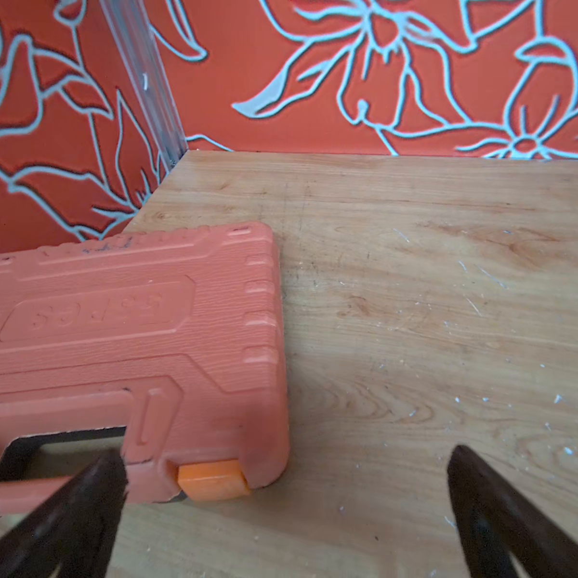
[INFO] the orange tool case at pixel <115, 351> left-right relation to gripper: Left.
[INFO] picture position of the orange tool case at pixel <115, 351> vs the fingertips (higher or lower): Higher.
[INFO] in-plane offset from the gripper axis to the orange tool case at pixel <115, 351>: Left 107 mm / down 44 mm.
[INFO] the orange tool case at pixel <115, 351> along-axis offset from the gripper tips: 104 mm.
